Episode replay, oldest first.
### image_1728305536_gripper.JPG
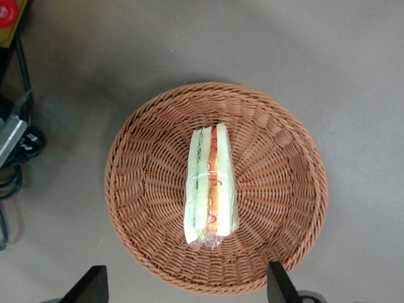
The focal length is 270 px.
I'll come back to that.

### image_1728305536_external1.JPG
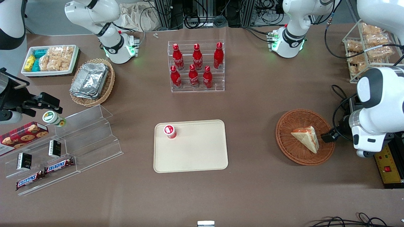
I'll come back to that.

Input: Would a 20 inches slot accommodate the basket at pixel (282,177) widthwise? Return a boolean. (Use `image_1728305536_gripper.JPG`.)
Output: True
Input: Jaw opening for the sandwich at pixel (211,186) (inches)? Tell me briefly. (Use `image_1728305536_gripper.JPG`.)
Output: Around 2.2 inches, I'd say.
